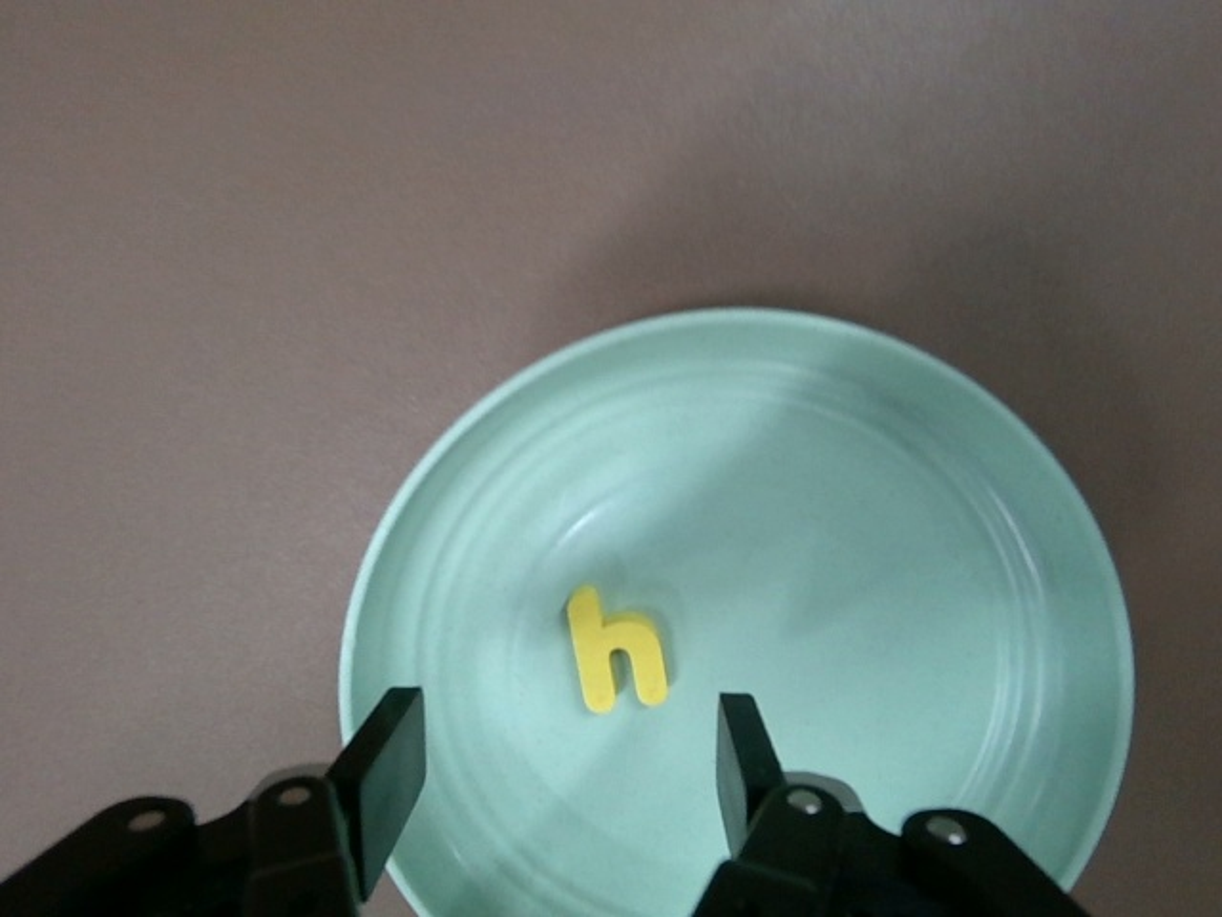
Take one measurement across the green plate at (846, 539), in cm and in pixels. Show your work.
Real size ~ 19.1 cm
Edge pixels: (344, 640), (1115, 580)
Size in the image = sqrt((1115 - 344)**2 + (640 - 580)**2) = 773 px
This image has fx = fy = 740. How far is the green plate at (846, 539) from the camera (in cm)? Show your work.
Depth = focal length * real size / size in the image = 740 * 19.1 / 773 = 18.3 cm
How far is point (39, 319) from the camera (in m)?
0.207
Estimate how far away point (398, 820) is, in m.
0.138
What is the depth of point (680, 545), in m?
0.205
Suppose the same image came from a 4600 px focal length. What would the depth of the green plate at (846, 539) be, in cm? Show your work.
Depth = focal length * real size / size in the image = 4600 * 19.1 / 773 = 113.7 cm
